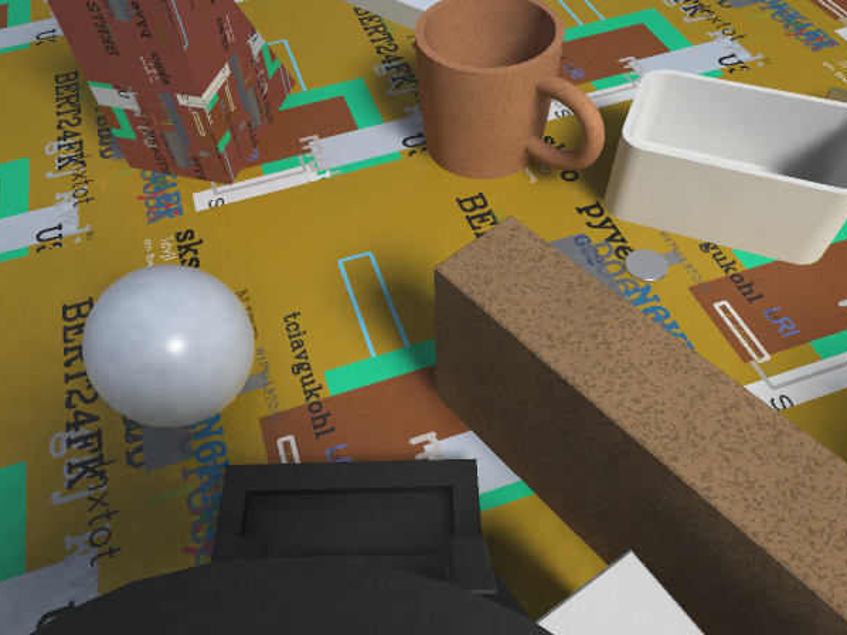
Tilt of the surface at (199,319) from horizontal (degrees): 38
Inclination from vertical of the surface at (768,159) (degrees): 1
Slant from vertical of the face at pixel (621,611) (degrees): 90
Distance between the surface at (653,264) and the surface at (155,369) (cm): 23.4
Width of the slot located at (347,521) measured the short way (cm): 2.6
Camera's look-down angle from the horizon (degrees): 53
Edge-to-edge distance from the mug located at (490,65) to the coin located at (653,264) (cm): 4.8
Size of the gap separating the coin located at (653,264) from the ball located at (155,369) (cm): 18.1
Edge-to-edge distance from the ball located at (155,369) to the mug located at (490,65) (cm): 14.5
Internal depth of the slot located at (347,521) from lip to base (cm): 0.6
